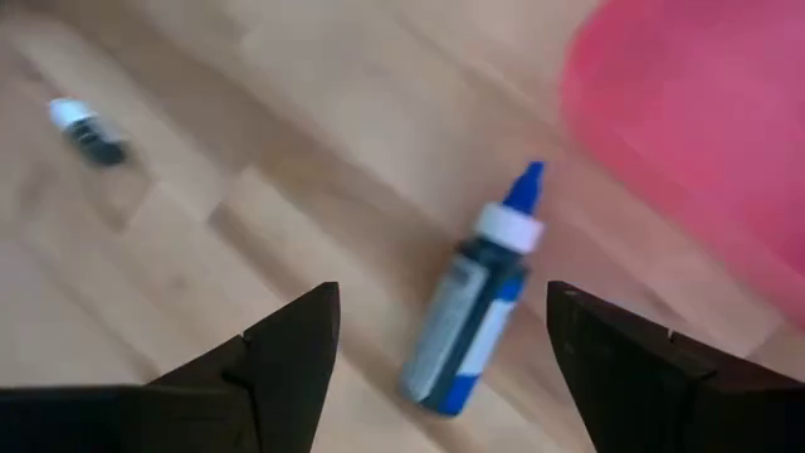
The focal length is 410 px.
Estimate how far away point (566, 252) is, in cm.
19.9
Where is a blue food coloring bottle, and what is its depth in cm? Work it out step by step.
Pixel: (468, 313)
Edges: (425, 406), (538, 161)
Size in pixels = sqrt((538 - 425)**2 + (406 - 161)**2) = 270 px
Real size ~ 12.1 cm
Distance = focal length * real size / size in pixels = 410 * 12.1 / 270 = 18.4 cm
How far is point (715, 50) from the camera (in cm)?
18.2
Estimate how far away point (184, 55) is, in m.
0.231
